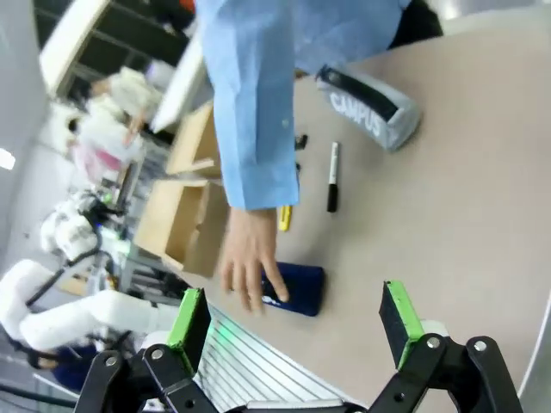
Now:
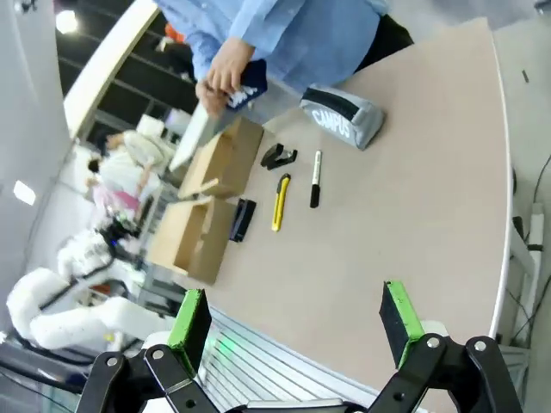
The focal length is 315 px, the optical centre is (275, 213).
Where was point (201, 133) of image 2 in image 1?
[188, 91]
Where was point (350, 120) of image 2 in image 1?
[386, 119]
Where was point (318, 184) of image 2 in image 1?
[336, 184]
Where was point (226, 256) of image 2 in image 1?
[225, 250]
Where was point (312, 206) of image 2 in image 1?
[328, 209]
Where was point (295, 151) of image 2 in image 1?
[305, 136]
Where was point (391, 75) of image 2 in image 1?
[428, 65]
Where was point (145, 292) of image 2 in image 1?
[131, 263]
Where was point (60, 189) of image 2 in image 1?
[39, 150]
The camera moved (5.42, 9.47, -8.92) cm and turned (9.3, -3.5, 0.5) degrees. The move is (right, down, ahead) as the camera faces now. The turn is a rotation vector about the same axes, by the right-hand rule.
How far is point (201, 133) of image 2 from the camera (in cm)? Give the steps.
Same point in image 1: (188, 91)
Lens distortion: too large to triangulate
Depth by eye ≈ 211.9 cm
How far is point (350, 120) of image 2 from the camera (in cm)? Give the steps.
Same point in image 1: (386, 119)
Lens distortion: too large to triangulate
Depth by eye ≈ 50.5 cm
